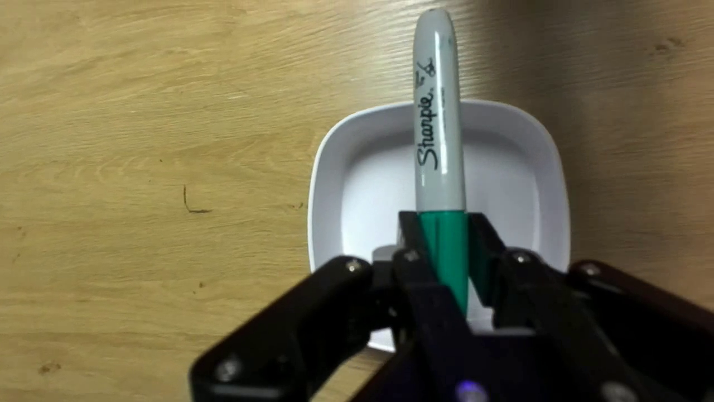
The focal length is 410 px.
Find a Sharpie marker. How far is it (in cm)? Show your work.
Position in the image: (437, 96)
Edges: (415, 163), (462, 160)
Apparent size = √((462 - 415)² + (163 - 160)²) = 47 px
True size ≈ 1.9 cm
Depth = focal length × true size / apparent size = 410 × 1.9 / 47 = 16.6 cm
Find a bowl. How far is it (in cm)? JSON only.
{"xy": [363, 168], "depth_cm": 35.3}
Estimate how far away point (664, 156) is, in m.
0.301
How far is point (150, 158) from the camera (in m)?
0.410
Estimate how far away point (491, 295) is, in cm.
13.9
